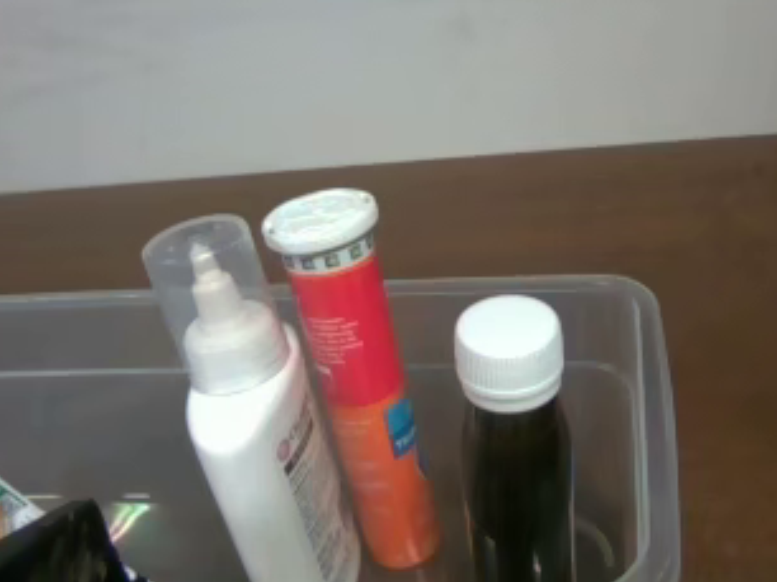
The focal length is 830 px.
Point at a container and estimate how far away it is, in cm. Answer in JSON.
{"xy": [44, 382], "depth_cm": 32.0}
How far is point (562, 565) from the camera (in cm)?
25.1
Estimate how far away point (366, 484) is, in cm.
27.4
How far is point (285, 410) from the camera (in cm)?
24.0
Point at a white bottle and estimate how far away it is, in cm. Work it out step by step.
Position in the image: (257, 438)
Edges: (192, 432), (311, 395)
Size in the image = sqrt((311 - 192)**2 + (432 - 395)**2) = 125 px
Physical size ~ 3.5 cm
Depth = focal length * physical size / size in the image = 830 * 3.5 / 125 = 23.2 cm
